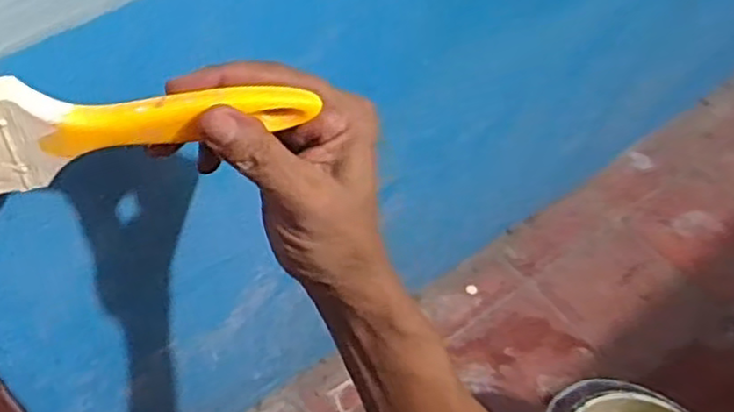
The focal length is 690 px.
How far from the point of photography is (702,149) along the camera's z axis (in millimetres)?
1401

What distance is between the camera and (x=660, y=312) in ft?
3.894

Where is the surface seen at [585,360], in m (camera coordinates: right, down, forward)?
(0.310, 0.233, 1.090)

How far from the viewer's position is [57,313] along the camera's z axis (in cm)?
45.8

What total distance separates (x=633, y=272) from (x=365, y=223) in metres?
0.938

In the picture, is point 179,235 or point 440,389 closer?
point 440,389

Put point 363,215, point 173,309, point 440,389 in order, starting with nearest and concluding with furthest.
point 363,215, point 440,389, point 173,309

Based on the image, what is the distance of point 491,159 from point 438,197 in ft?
0.240

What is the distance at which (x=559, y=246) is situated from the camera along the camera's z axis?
1.203 metres

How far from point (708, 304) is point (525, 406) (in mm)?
367

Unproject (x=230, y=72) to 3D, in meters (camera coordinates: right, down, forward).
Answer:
(-0.061, -0.058, 0.304)

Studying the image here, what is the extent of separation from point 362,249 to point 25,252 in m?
0.213

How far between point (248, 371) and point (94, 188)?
1.533 ft

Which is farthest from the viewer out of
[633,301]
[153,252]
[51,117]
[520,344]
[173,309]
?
[633,301]

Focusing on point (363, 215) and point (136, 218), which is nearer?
point (363, 215)

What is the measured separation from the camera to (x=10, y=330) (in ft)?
1.407

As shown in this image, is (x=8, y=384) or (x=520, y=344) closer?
(x=8, y=384)

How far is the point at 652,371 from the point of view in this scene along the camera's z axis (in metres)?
1.153

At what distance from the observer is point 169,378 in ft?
2.210

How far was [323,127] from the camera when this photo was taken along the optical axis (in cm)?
32.3

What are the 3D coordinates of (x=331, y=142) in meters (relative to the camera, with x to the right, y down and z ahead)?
(-0.018, -0.028, 0.326)

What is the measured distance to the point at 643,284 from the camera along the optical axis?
119.2 cm
